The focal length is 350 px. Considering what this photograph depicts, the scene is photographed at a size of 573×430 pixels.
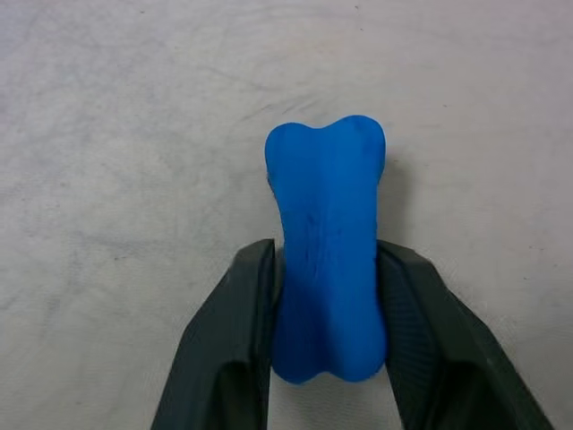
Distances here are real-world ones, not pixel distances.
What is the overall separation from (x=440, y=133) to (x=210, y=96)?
83mm

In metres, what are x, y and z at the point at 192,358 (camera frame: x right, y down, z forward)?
(-0.015, 0.025, 0.060)

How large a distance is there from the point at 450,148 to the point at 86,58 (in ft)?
0.46

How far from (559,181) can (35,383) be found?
0.573 feet

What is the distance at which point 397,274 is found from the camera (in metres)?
0.07

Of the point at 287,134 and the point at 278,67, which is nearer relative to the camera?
the point at 287,134

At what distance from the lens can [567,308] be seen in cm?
10.4

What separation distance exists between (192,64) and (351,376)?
119mm

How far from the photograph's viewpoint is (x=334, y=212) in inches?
3.57

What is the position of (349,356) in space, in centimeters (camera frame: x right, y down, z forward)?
(1.5, 3.1, 7.7)

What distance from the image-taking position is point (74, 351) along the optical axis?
0.10 metres

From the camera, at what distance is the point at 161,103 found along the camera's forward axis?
12.8 centimetres

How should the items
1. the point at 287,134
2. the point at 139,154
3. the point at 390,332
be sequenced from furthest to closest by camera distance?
the point at 139,154, the point at 287,134, the point at 390,332

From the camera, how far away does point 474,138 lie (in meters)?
0.12

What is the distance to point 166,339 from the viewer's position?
4.11 inches

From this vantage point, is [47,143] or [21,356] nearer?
[21,356]

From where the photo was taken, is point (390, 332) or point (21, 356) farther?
point (21, 356)

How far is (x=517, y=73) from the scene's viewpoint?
129 mm

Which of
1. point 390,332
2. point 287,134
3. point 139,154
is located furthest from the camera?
point 139,154

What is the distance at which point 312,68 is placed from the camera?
133mm

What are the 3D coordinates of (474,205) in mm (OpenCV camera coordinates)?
(62, -3, 114)
